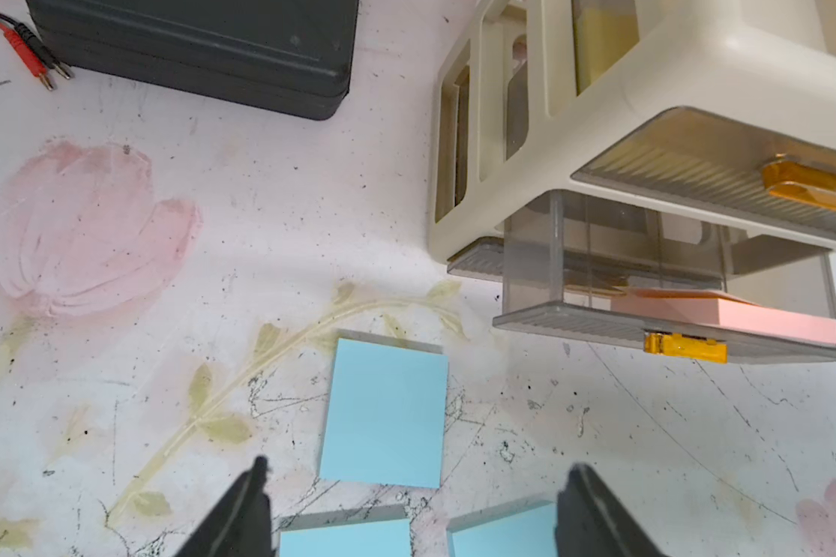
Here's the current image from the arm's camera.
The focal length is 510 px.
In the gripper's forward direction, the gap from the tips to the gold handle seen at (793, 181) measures 12.4 cm.
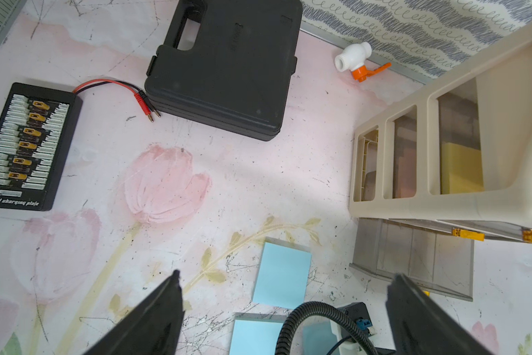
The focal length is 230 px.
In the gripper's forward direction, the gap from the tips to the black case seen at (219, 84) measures 26.0 cm.
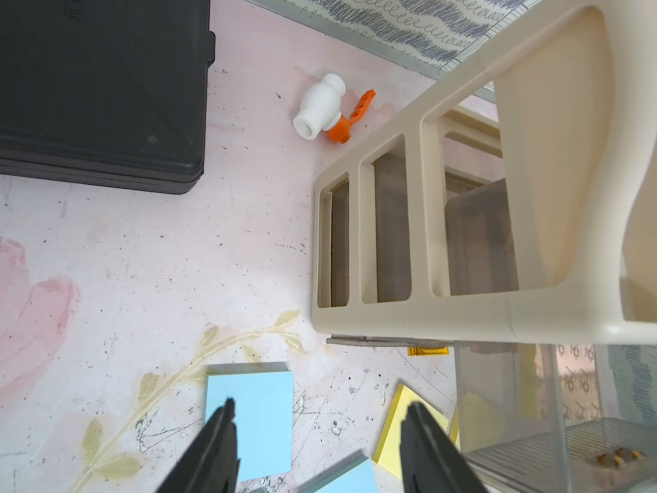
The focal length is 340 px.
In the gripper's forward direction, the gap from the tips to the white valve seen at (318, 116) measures 32.3 cm.
